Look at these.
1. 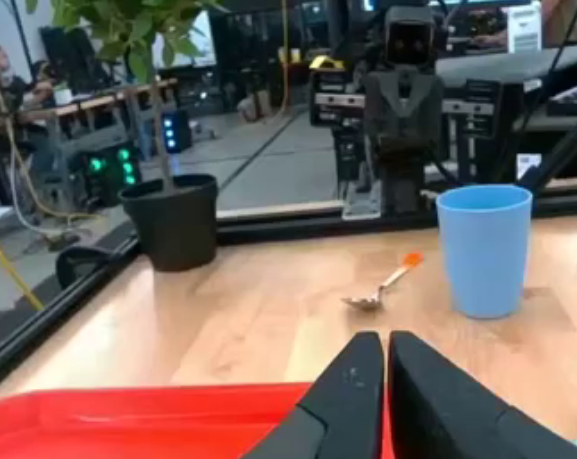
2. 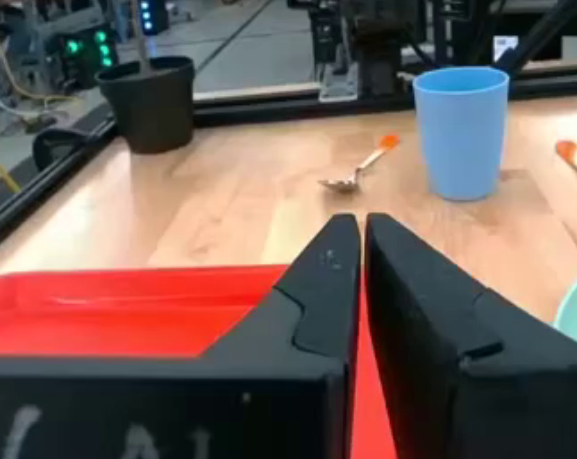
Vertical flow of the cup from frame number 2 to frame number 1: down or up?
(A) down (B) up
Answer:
A
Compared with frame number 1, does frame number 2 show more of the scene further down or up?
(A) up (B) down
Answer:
B
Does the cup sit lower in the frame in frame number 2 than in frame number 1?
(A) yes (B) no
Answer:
B
